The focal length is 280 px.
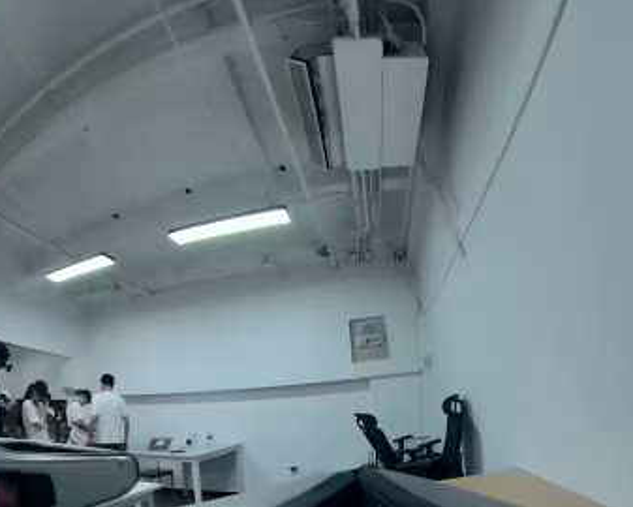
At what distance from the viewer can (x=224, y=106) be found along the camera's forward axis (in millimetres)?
2149

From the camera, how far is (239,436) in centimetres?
301.0

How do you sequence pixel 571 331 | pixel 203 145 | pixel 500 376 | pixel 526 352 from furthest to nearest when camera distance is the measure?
pixel 203 145 > pixel 500 376 > pixel 526 352 > pixel 571 331

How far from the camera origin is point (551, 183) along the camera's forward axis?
2.569ft

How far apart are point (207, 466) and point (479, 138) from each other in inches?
167.01

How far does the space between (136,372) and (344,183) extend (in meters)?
3.815

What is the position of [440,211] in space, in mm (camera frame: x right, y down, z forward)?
(938, -359, 2109)

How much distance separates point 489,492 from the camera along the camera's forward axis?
696 mm

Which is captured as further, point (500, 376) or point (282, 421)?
point (282, 421)

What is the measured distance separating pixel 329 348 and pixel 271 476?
5.720ft

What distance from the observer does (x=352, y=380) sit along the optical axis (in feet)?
9.981

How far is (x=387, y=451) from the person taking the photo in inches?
77.97

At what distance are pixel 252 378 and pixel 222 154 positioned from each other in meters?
2.478

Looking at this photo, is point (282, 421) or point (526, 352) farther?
point (282, 421)

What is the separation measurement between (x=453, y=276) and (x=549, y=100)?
1.399m

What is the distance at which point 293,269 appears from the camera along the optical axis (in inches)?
149.08

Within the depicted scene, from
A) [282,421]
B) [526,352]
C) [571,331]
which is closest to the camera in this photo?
[571,331]

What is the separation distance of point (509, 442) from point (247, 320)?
10.569 ft

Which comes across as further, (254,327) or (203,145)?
(254,327)

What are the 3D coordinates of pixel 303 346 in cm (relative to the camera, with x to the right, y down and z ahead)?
(-17.9, 110.8, 331.1)

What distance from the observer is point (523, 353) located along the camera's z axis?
956 millimetres

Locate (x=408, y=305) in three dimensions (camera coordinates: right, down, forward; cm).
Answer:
(110.1, 59.3, 324.9)

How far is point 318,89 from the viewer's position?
1644mm
